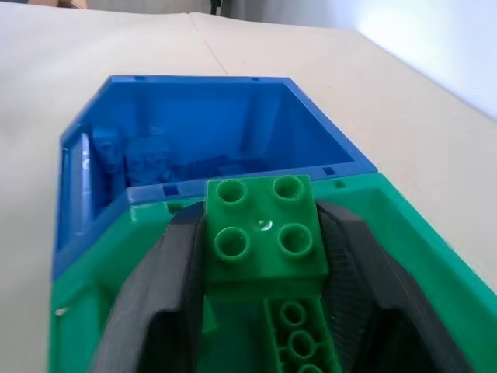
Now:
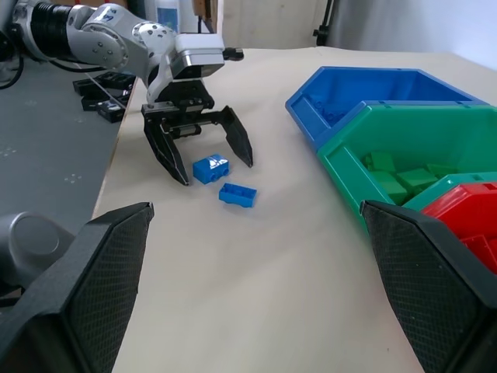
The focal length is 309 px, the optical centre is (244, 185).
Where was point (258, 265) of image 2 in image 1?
out of view
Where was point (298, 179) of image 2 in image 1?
[26, 333]
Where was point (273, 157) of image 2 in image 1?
[2, 267]
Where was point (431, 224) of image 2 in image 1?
on the gripper
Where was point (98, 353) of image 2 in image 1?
on the gripper
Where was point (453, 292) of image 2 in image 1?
on the gripper
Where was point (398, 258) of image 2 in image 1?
on the gripper
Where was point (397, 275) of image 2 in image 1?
on the gripper
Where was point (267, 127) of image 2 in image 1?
[31, 182]
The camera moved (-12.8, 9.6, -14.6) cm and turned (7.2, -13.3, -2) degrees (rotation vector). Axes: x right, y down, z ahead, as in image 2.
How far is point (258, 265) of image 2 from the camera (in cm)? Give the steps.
Same point in image 1: out of view, so can't triangulate
Depth ≈ 22.4 cm
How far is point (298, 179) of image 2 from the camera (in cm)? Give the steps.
Same point in image 1: (26, 333)
Lens distortion: small
Without the rotation = (26, 333) rotated by (-7.2, 13.3, 2) degrees = (105, 355)
Shift in x = 105 − 298 = -193 px
Pixels from centre = 105 − 244 = -139 px
Depth = (focal length × move right − pixels from centre × move ahead) / shift = (309 × (-12.8) − (-139) × (-14.6)) / (-193) = (-3955.2 − 2029.4) / (-193) = -5984.6 / (-193) = 31.0 cm
